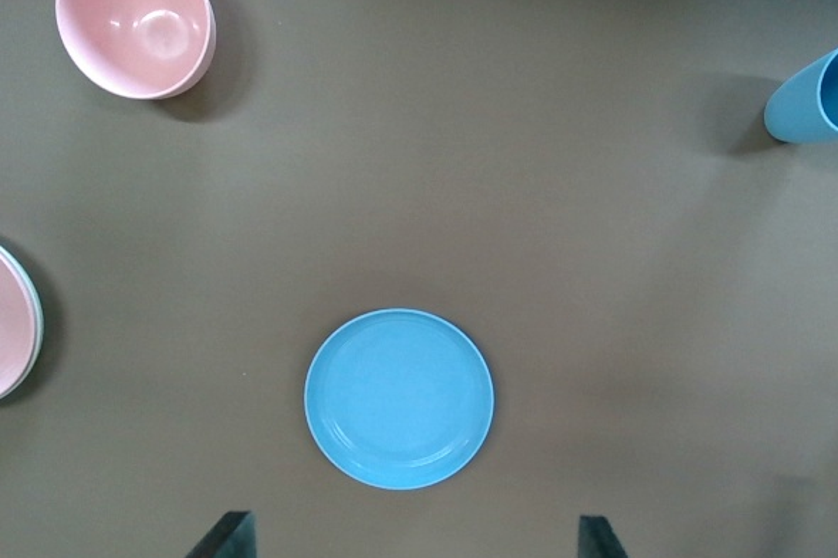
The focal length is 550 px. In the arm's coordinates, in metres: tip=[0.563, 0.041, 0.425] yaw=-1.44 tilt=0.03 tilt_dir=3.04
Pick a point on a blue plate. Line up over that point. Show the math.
Blue plate: at (401, 398)
Where the gripper would land: (446, 326)
Error right in the picture ≈ -0.052 m
Error up in the picture ≈ -0.080 m
Picture right, in the arm's axes = (cos(yaw), sin(yaw)) = (cos(-1.44), sin(-1.44)) = (0.130, -0.991)
Picture up, in the arm's axes = (-sin(yaw), cos(yaw)) = (0.991, 0.130)
Move = error right × picture right + error up × picture up = -0.052 × (0.130, -0.991) + (-0.080) × (0.991, 0.130) = (-0.086, 0.041) m
Target = tip + move = (0.563, 0.041) + (-0.086, 0.041) = (0.477, 0.082) m
Distance to move = √((-0.086)² + 0.041²) = 0.095 m
Already lined up (within 0.02 m)? 0.095 ≥ 0.02, so no
